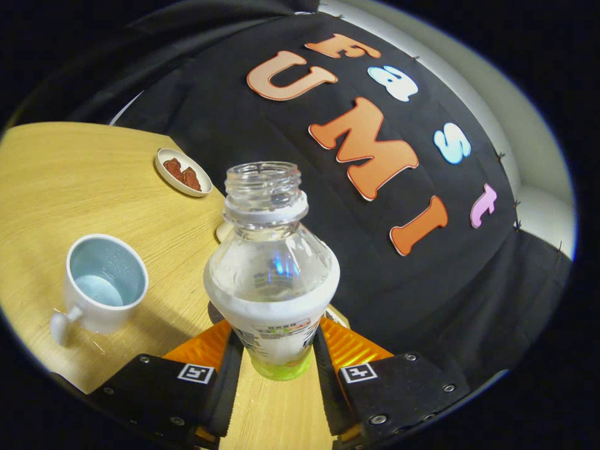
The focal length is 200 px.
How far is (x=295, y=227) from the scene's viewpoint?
8.3 centimetres

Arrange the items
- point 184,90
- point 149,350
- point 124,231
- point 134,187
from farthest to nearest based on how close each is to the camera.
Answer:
1. point 184,90
2. point 134,187
3. point 124,231
4. point 149,350

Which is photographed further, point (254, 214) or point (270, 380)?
point (270, 380)

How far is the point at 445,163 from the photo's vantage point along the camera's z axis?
66.2 cm

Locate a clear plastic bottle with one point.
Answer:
(271, 269)

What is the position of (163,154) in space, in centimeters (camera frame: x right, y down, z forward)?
(-39.6, -25.0, 47.5)

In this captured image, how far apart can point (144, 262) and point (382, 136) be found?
0.805 meters

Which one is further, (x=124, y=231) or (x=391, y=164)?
(x=391, y=164)

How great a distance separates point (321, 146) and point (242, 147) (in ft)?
0.907

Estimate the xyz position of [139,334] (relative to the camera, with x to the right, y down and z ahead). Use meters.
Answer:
(-0.192, 0.153, 0.155)

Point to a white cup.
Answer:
[101, 284]

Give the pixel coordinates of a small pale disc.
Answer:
(223, 231)

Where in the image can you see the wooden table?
(61, 181)

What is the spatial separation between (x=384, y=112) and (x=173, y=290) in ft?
2.900

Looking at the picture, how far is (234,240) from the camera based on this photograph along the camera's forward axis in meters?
0.082

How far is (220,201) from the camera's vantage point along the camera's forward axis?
0.615 m

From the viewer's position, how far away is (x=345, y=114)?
0.625 meters

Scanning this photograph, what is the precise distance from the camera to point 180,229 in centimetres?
37.9

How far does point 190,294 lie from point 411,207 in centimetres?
76.0

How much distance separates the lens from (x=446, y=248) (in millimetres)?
739

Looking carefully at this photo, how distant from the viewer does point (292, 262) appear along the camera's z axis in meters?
0.079

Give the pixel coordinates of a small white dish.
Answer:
[183,171]
